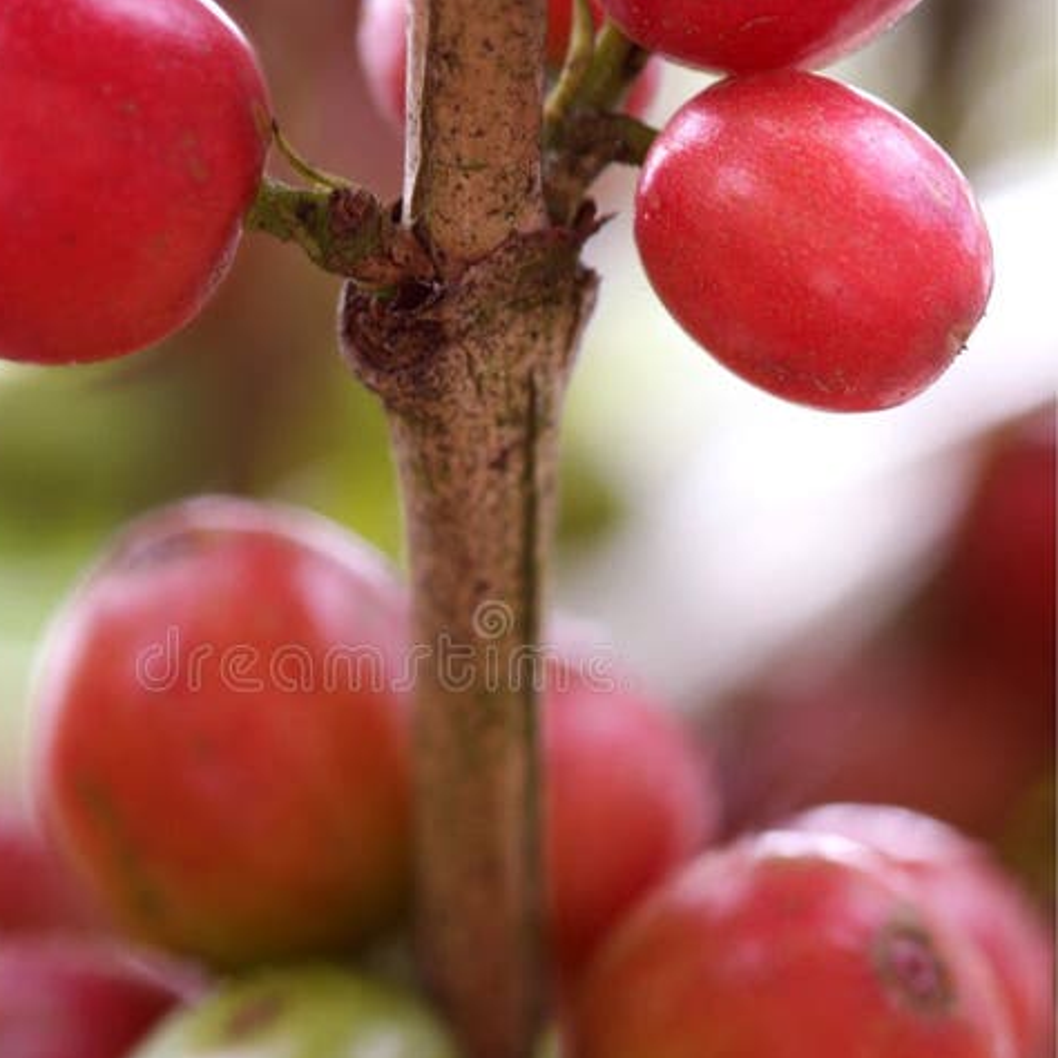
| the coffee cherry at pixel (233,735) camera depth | 12.3 centimeters |
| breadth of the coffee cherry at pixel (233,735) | 1.4 centimeters |
